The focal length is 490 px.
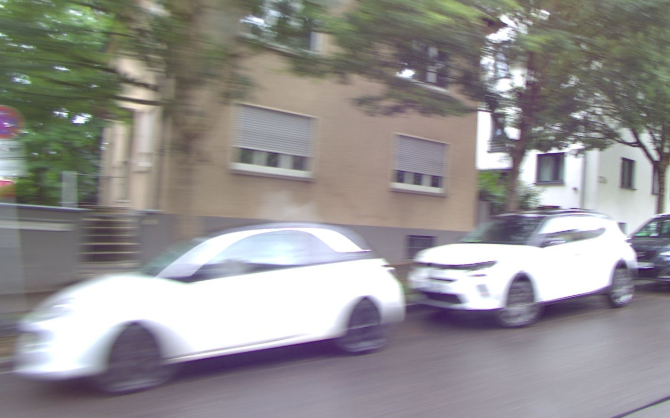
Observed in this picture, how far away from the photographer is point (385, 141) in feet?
43.6

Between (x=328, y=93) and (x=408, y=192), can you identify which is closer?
(x=328, y=93)

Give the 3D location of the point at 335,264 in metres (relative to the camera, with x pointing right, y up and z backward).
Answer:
(0.01, -0.58, -5.37)

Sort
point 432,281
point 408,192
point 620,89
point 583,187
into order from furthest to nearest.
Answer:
point 583,187
point 408,192
point 620,89
point 432,281

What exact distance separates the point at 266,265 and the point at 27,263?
6510mm

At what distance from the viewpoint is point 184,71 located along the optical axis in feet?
23.2

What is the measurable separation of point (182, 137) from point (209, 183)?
3696 millimetres

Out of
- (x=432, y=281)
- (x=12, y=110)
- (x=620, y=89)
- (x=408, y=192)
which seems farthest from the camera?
(x=408, y=192)

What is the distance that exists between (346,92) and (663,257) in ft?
26.5

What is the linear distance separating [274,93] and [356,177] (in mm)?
2991

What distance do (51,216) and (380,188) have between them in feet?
24.9

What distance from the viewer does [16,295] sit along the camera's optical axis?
878 centimetres

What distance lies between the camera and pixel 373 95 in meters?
10.8

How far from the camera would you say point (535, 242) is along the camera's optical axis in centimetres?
666

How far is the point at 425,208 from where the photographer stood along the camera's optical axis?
1413 cm

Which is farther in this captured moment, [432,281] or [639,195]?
[639,195]

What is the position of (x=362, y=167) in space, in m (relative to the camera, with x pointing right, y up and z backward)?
(0.75, 1.08, -12.97)

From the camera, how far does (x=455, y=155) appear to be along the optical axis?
1467 cm

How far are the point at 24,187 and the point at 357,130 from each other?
15803 mm

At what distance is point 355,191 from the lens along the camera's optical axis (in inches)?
509

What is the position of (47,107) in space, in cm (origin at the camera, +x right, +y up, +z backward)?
(-470, 161, -833)

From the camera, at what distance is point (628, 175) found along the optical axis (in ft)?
64.6

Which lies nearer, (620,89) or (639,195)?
(620,89)
